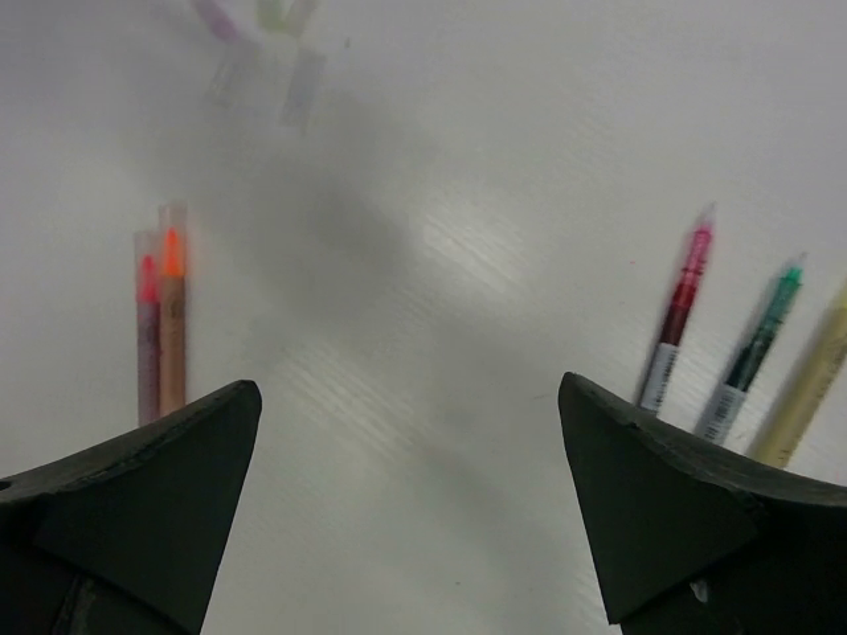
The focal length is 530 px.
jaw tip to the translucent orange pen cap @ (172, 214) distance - 210 millimetres
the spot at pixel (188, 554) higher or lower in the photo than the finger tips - lower
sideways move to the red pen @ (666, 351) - 110 millimetres right
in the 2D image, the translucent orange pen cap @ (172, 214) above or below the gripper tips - above
